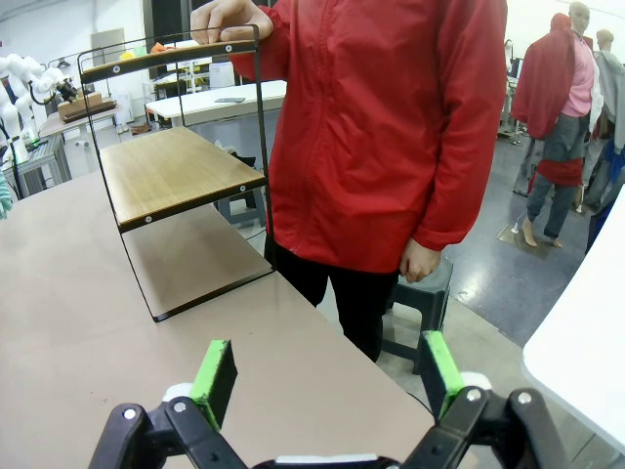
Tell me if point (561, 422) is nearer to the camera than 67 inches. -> yes
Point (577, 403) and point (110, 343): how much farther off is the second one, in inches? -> 4.3 inches
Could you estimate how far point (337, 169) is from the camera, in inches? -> 21.6 inches
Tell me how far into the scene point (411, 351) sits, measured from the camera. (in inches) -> 53.7 inches
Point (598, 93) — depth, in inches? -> 57.7 inches
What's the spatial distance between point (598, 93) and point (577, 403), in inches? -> 83.4 inches
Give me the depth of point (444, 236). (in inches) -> 20.7 inches
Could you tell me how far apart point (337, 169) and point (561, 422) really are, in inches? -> 53.2 inches
